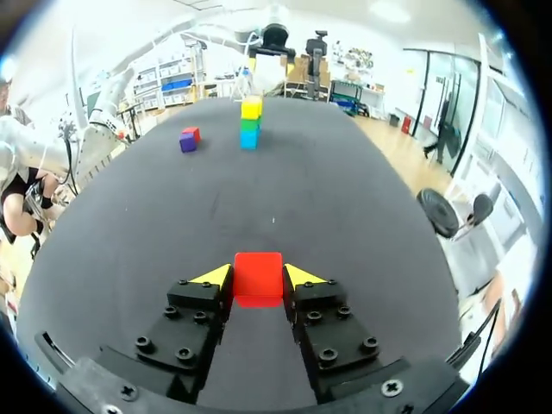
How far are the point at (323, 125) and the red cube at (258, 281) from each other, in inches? Estimated: 19.9 in.
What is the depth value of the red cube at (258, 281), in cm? 9.6 cm.
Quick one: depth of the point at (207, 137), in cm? About 39.9 cm.
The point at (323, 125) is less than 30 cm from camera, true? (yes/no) no
